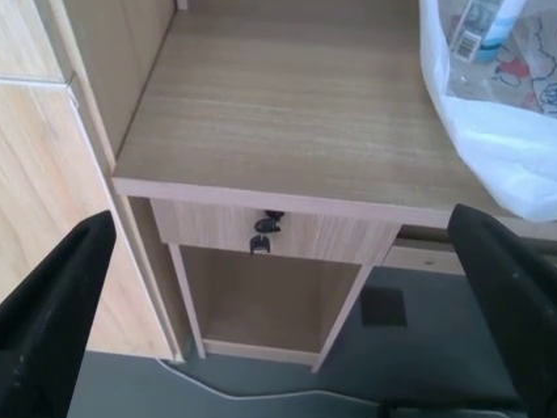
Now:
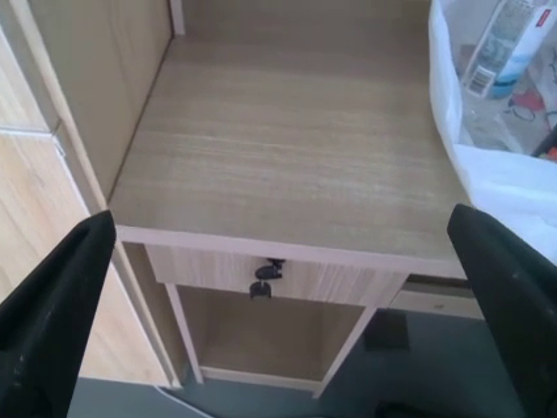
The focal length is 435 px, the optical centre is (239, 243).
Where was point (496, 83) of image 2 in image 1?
[481, 46]
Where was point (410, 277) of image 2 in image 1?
[402, 229]
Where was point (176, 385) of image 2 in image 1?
[179, 359]
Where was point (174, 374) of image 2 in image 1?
[178, 346]
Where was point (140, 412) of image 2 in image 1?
[144, 385]
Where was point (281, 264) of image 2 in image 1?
[279, 217]
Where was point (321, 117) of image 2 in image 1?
[317, 83]
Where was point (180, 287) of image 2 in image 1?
[183, 248]
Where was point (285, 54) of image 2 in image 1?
[283, 26]
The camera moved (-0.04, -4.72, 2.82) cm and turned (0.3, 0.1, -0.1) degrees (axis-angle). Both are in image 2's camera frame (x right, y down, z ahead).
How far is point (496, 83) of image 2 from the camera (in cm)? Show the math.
Match in image 1: (481, 46)
Lens distortion: small
Without the rotation = (481, 46) rotated by (-0.3, -0.1, 0.1) degrees = (480, 49)
Disparity in y = 49 - 83 = -34 px
Pixels from centre = 49 - 243 = -194 px
Depth = (focal length * move down - pixels from centre * move ahead) / disparity = (435 * (-4.72) - (-194) * 2.82) / (-34) = (-2053.2 - (-547.08)) / (-34) = -1506.12 / (-34) = 44.3 cm
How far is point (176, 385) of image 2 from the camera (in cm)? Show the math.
Match in image 1: (179, 359)
Lens distortion: small
Without the rotation = (179, 359) rotated by (-0.3, -0.1, 0.1) degrees = (178, 361)
Disparity in y = 361 - 385 = -24 px
Pixels from centre = 361 - 243 = 118 px
Depth = (focal length * move down - pixels from centre * move ahead) / disparity = (435 * (-4.72) - 118 * 2.82) / (-24) = (-2053.2 - 332.76) / (-24) = -2385.96 / (-24) = 99.4 cm
